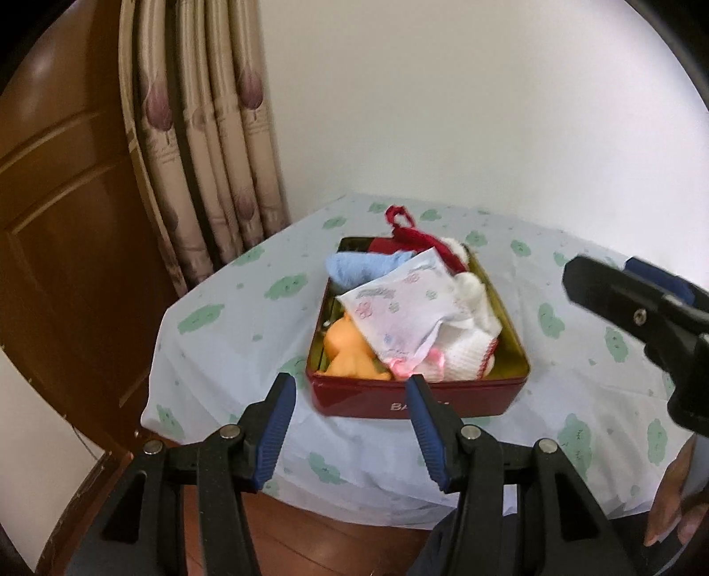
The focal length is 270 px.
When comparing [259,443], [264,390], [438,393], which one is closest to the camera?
[259,443]

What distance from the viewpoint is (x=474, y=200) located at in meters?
0.593

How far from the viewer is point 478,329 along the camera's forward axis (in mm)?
212

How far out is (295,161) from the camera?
2.478 ft

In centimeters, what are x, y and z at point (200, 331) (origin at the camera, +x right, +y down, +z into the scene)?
(-18.9, 3.4, 30.3)

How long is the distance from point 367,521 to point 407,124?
808mm

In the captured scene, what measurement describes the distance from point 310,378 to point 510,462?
15.1cm

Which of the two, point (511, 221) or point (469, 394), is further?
point (511, 221)

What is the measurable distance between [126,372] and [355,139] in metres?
0.987

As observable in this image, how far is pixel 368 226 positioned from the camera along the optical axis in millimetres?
540

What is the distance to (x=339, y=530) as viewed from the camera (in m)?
0.550

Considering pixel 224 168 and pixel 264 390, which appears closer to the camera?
pixel 264 390

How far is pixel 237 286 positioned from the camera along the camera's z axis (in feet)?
1.228

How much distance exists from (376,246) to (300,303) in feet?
0.380

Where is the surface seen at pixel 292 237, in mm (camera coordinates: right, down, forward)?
(-110, -127, 499)

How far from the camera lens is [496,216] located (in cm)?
57.0

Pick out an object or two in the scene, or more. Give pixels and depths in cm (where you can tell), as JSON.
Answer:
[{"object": "shallow red tin", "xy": [358, 397], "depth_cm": 19.2}, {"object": "thin white cloth", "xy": [399, 310], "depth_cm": 20.5}, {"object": "smooth orange rubbery toy", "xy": [350, 355], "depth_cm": 20.9}, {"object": "table", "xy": [554, 377], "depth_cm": 22.8}, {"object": "looped cord", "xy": [401, 226]}, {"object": "tablecloth", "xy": [222, 355], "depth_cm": 27.5}]

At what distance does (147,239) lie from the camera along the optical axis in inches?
24.08
